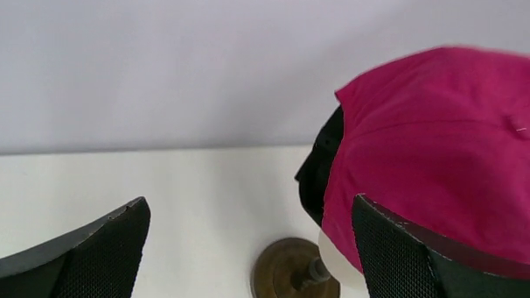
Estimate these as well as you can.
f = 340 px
**Question:** A person stands opposite the camera, facing it. Is 'reach left from the brown disc at (x=296, y=286)' the right advice for getting the pink hat at (x=442, y=143)?
A) yes
B) no
**Answer:** A

**Question:** Is it false or true that the brown disc at (x=296, y=286) lies on the side of the pink hat at (x=442, y=143) opposite the right?
A) false
B) true
**Answer:** B

